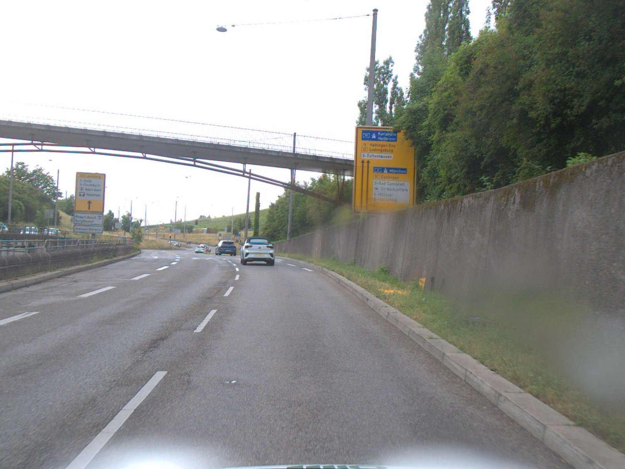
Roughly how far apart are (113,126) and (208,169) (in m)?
7.19

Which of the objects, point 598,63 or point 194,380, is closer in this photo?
point 194,380

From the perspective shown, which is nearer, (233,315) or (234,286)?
(233,315)

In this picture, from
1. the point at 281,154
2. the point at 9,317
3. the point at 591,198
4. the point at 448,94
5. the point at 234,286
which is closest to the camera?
the point at 591,198

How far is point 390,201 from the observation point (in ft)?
90.1

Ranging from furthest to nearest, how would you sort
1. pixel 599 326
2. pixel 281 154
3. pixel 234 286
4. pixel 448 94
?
pixel 281 154
pixel 448 94
pixel 234 286
pixel 599 326

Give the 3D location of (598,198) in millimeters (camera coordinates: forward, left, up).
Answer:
(7672, -3458, 417)

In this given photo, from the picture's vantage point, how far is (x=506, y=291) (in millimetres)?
10330

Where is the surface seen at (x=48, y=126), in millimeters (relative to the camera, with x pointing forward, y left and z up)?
(39906, 16802, 6531)

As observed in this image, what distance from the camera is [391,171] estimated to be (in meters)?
27.5

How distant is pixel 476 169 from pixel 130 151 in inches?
1088

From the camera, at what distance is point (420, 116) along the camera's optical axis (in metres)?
26.5

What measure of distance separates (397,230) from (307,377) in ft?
46.3

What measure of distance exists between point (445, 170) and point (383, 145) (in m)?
7.28

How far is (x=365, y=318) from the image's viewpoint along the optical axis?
12.3 m

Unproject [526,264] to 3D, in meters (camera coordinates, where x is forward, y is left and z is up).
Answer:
(9.67, -3.26, -0.44)

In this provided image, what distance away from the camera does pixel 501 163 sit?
18.6m

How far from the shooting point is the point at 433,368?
7477mm

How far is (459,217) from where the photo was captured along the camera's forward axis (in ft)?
45.1

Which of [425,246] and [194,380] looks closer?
[194,380]

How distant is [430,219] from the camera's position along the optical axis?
16482mm

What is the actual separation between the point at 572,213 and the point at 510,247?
6.78ft

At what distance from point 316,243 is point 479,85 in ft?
102
